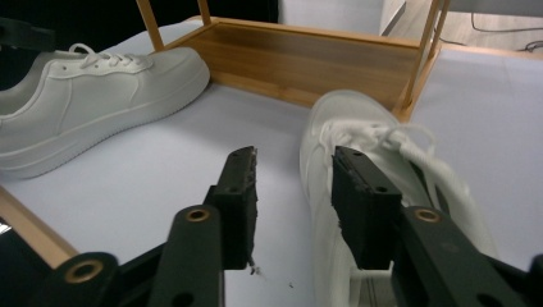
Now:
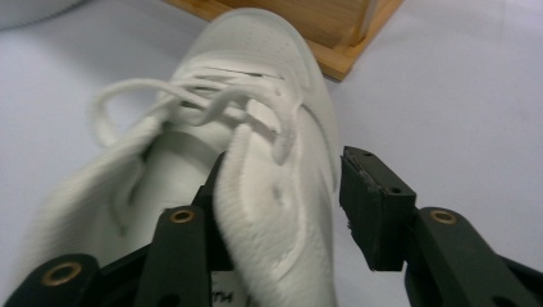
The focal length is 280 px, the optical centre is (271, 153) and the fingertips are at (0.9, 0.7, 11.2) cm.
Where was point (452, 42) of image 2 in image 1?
[477, 98]
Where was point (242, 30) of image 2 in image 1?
[344, 103]
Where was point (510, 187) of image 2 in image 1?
out of view
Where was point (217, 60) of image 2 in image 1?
[348, 120]
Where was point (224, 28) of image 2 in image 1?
[330, 103]
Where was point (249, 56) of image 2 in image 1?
[359, 118]
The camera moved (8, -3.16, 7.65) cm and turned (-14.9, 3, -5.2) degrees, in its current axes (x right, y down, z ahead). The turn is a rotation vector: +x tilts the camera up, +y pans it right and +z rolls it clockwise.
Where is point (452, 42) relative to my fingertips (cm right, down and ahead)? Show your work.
Same point in image 1: (477, 98)
Lens distortion: small
Corrected for the turn = (477, 98) rotated by (14.9, -3, 5.2) degrees = (478, 40)
Shift in x = 478 - 452 = 26 px
Pixels from centre = 478 - 271 = 207 px
Depth = (focal length · move right - pixels from centre · move ahead) / shift = (280 · 8 - 207 · 7.65) / 26 = (2240 - 1583.55) / 26 = 656.45 / 26 = 25.2 cm
Right of the camera ≈ 16.6 cm
Down from the camera ≈ -10.1 cm
Offset = (right, down, depth) - fingertips = (16.6, -10.1, 25.2) - (0.9, 0.7, 11.2) = (15.7, -10.8, 14.0) cm
Is that point where the fingertips would close? no
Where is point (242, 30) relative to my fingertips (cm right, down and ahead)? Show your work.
Same point in image 1: (344, 103)
Lens distortion: small
Corrected for the turn = (344, 103) rotated by (14.9, -3, 5.2) degrees = (342, 31)
Shift in x = 342 - 242 = 100 px
Pixels from centre = 342 - 271 = 71 px
Depth = (focal length · move right - pixels from centre · move ahead) / shift = (280 · 8 - 71 · 7.65) / 100 = (2240 - 543.15) / 100 = 1696.85 / 100 = 17.0 cm
Right of the camera = (x - centre x) · depth / focal length = (242 - 271) · 17.0 / 280 = -1.8 cm
Down from the camera = (y - centre y) · depth / focal length = (30 - 153) · 17.0 / 280 = -7.5 cm
Offset = (right, down, depth) - fingertips = (-1.8, -7.5, 17.0) - (0.9, 0.7, 11.2) = (-2.7, -8.2, 5.8) cm
Is that point where the fingertips would close? no
